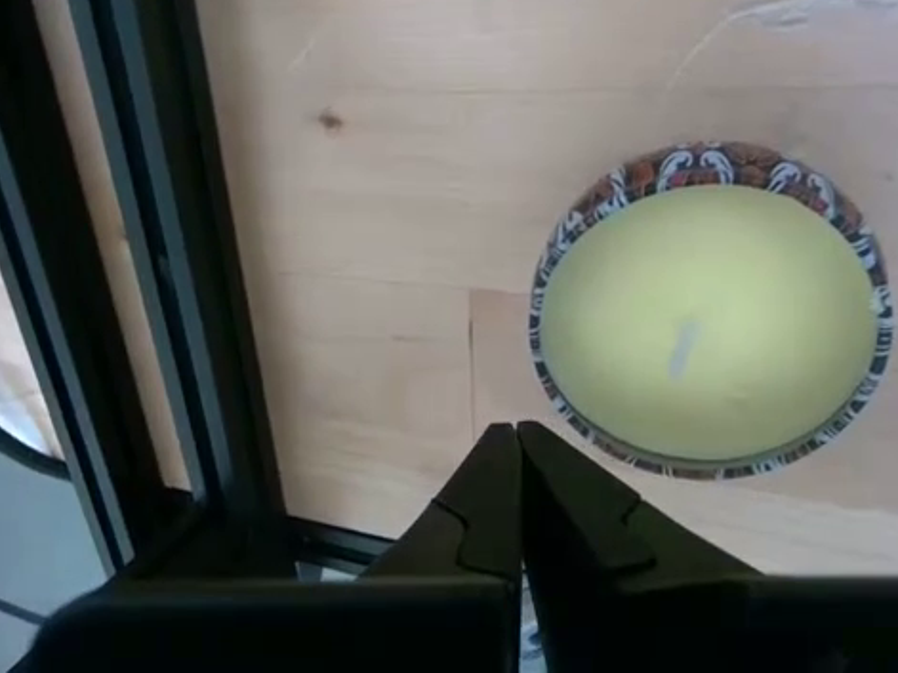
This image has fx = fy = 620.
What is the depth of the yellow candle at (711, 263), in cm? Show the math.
True size ≈ 6.2 cm
Edge pixels: (711, 143), (711, 479)
Size in the image = 479 - 143 = 336 px
Depth = focal length * true size / size in the image = 620 * 6.2 / 336 = 11.4 cm
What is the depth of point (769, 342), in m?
0.105
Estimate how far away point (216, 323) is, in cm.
18.3
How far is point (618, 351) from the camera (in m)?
0.117
